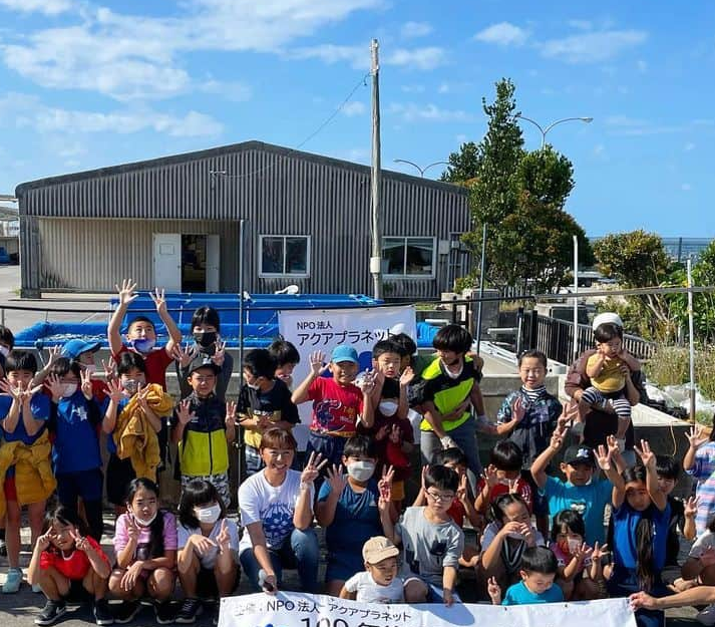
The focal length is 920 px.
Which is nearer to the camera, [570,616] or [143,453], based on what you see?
[570,616]

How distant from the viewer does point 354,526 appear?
6.00 m

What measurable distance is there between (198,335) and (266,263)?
74.2 feet

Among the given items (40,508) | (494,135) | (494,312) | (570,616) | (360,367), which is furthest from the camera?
(494,135)

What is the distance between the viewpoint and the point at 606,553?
19.3 feet

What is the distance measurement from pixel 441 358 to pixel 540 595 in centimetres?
200

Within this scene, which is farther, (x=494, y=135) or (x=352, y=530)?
(x=494, y=135)

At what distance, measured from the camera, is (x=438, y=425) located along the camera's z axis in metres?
6.88

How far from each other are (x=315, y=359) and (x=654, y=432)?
3.47m

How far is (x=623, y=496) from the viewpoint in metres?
6.01

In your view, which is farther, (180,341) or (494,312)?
(494,312)

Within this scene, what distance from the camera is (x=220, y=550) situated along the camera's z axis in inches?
225

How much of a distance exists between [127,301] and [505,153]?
1871 cm

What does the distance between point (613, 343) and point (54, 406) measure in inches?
158

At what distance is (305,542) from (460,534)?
0.98 meters

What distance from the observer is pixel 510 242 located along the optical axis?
72.8 ft

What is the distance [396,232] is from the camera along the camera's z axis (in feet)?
95.1

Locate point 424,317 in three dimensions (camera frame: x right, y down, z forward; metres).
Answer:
(1.31, 0.09, 18.25)

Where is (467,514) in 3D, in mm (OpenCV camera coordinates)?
(749, 1366, 6270)

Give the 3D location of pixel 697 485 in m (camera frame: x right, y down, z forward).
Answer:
(2.37, 1.20, 6.54)

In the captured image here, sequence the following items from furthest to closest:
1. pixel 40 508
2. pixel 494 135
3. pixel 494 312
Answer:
pixel 494 135 > pixel 494 312 > pixel 40 508

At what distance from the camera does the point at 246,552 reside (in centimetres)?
588

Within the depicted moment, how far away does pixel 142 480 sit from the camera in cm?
578
